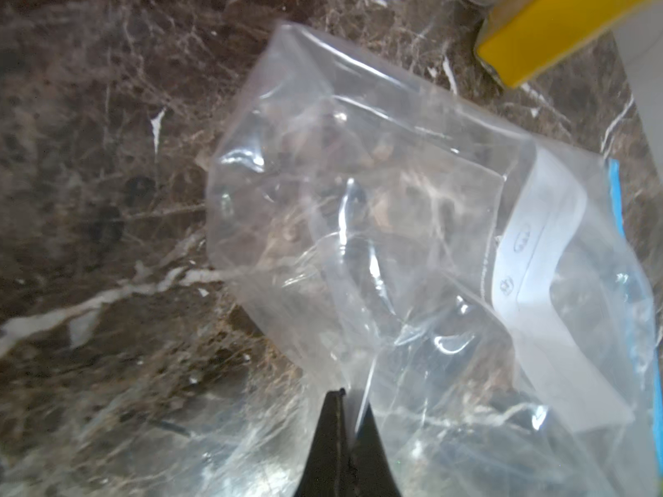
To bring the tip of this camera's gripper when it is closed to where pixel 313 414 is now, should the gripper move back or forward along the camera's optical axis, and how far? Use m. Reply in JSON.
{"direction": "forward", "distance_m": 0.040}

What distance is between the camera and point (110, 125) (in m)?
0.114

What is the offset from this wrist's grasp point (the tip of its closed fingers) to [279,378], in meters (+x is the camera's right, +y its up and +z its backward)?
(-0.029, -0.006, -0.036)

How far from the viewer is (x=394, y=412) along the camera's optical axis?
0.152 m

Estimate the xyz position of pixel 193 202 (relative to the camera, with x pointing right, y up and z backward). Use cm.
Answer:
(-5.9, 1.9, -12.3)

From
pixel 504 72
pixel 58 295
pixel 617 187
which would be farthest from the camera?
pixel 617 187

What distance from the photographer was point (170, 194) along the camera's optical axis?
0.120 m

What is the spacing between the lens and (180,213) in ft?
0.396

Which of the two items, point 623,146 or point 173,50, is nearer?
point 173,50

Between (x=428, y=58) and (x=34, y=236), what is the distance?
0.695ft

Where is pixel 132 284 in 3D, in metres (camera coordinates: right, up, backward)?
(-0.078, -0.013, -0.114)

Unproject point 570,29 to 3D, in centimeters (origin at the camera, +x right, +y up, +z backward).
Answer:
(13.4, 11.5, -14.9)

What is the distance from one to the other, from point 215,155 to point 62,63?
59 millimetres

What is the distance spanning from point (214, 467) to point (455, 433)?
13.4 cm

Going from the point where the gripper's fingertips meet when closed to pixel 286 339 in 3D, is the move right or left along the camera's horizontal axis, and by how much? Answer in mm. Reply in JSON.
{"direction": "left", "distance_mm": 26}

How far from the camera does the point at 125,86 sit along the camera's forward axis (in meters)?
0.117

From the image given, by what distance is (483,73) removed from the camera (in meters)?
0.191

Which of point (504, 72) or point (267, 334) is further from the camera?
point (504, 72)

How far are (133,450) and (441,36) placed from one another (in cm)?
26.1

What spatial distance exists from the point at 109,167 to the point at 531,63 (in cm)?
23.8

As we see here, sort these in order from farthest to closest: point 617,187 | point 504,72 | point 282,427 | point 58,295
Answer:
point 617,187 > point 504,72 > point 282,427 > point 58,295

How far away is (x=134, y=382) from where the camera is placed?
112mm

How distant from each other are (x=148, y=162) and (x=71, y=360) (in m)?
0.075

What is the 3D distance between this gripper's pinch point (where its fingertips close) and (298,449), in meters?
0.057

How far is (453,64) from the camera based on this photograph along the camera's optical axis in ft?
0.593

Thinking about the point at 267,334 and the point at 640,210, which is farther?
the point at 640,210

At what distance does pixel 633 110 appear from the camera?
268 millimetres
